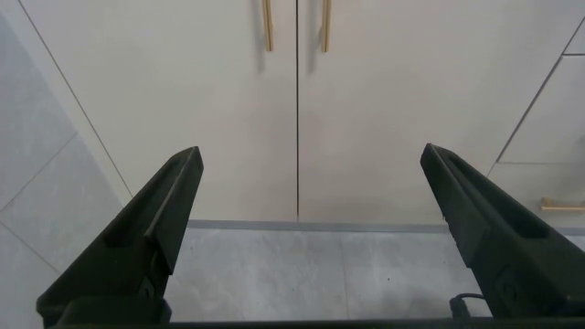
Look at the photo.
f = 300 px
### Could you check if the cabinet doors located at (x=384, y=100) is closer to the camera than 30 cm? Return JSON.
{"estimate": false}

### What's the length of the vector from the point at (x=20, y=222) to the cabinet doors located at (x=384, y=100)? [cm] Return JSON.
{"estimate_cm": 62}

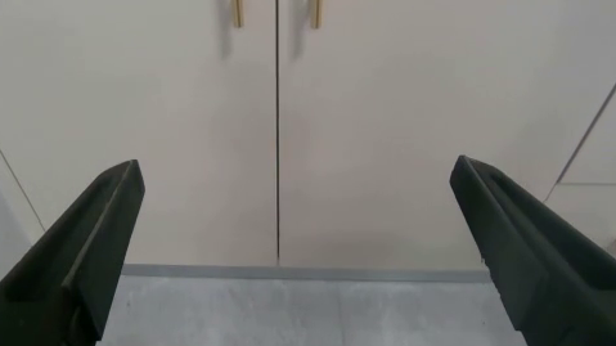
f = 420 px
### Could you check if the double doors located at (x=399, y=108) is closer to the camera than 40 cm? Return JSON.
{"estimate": false}

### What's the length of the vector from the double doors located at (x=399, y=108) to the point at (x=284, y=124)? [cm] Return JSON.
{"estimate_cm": 14}

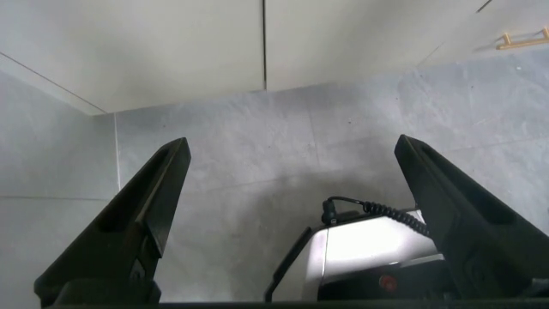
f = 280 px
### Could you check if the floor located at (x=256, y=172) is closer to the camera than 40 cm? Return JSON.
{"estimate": false}

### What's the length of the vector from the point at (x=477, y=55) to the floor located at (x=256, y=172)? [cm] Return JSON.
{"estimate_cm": 66}

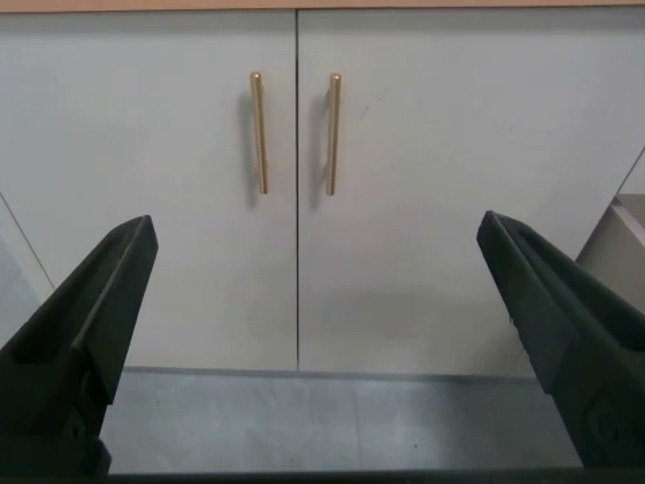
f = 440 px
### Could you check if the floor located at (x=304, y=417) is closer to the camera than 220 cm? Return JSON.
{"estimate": true}

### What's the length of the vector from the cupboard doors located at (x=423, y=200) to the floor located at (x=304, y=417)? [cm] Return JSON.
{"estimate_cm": 54}

